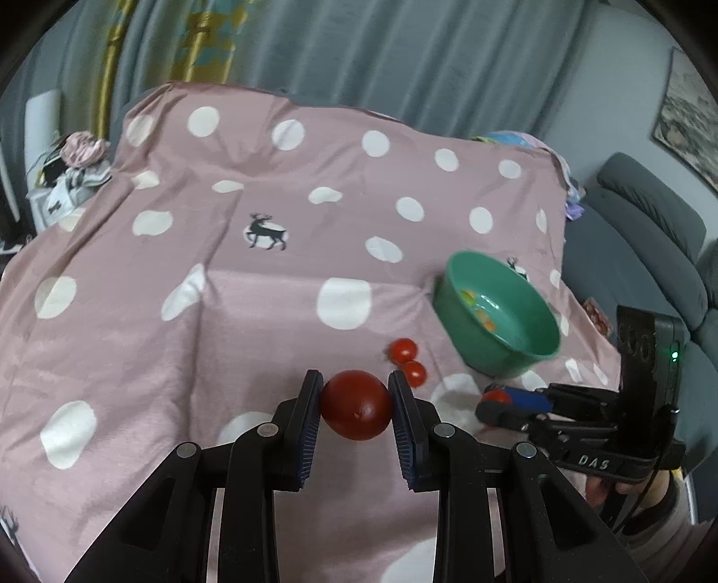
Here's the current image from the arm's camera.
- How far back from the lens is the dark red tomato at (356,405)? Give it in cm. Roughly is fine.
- 10 centimetres
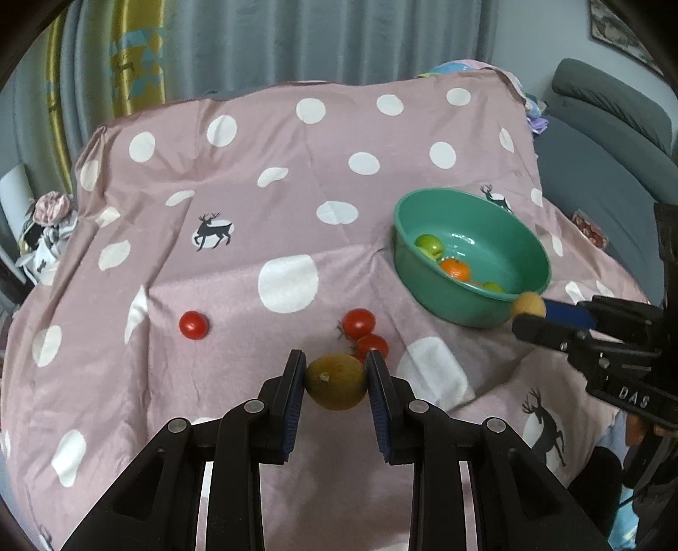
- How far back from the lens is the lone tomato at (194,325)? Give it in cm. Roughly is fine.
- 23 centimetres
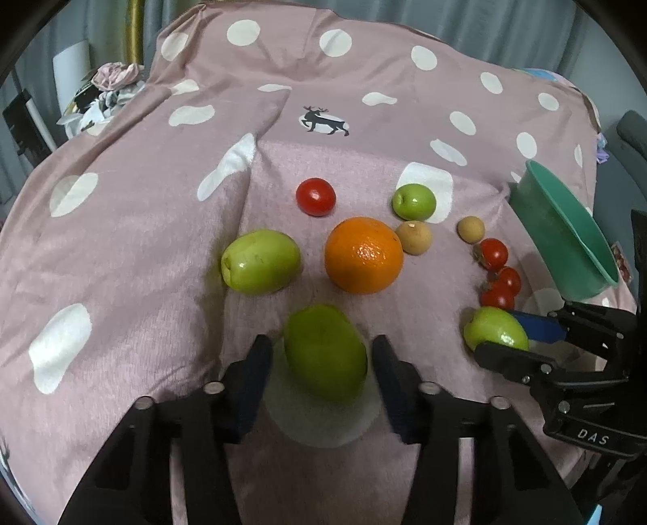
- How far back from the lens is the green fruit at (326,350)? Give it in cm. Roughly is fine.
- 10 centimetres
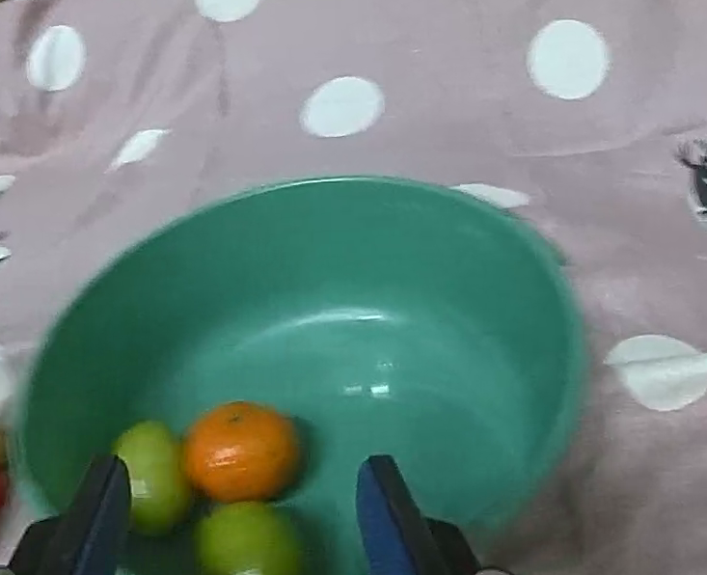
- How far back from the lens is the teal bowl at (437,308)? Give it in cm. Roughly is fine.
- 28 centimetres
